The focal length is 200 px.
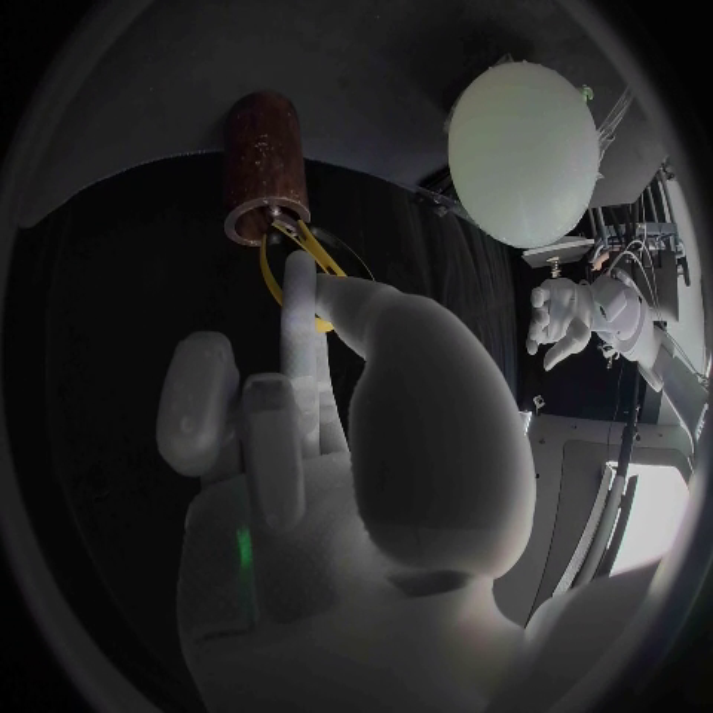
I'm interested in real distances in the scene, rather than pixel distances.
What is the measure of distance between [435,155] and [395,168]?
6.8 centimetres

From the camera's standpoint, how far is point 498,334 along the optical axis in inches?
57.25

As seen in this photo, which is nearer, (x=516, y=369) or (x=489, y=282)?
(x=489, y=282)

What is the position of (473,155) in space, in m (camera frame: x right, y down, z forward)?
(0.106, -0.138, 0.120)

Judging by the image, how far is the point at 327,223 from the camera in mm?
538

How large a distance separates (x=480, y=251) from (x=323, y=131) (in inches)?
59.17

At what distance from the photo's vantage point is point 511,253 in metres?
1.82

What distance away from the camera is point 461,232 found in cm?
103.8

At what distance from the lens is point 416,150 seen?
228 mm

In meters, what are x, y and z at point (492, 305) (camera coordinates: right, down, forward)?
(1.139, -0.323, 1.356)

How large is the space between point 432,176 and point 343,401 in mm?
533

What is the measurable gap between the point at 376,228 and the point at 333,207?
0.18m

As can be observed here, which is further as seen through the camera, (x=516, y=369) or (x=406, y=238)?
(x=516, y=369)

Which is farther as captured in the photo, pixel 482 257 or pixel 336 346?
pixel 482 257

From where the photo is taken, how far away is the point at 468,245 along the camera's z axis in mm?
1098

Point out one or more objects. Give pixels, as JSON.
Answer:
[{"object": "scissors", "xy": [269, 277]}, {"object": "brown cup", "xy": [265, 156]}, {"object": "white balloon", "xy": [523, 149]}]

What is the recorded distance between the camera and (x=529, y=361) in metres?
1.89

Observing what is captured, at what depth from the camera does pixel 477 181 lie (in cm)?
13.1
